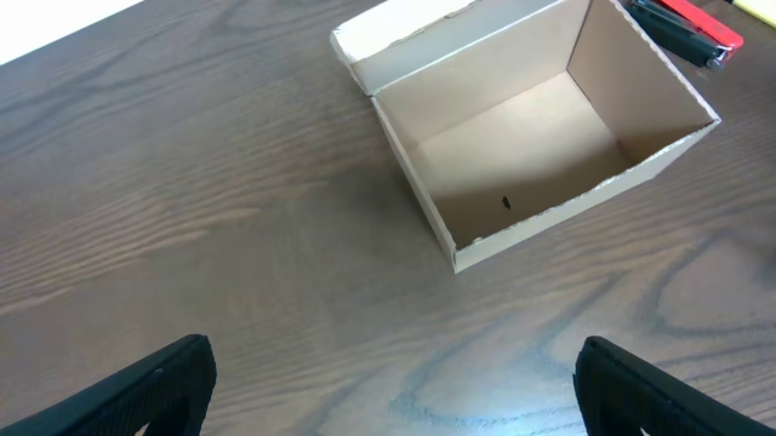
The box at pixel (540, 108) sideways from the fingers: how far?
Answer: 144mm to the right.
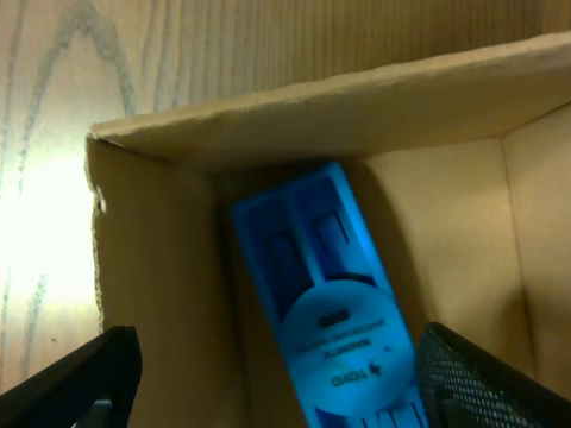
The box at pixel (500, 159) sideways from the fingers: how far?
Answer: 101mm to the right.
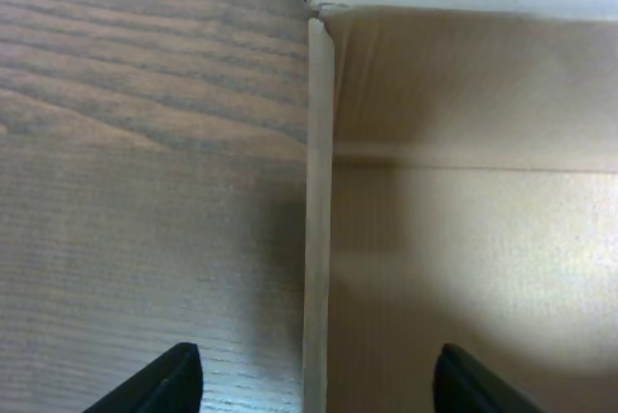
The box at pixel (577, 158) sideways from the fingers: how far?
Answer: 115mm to the right.
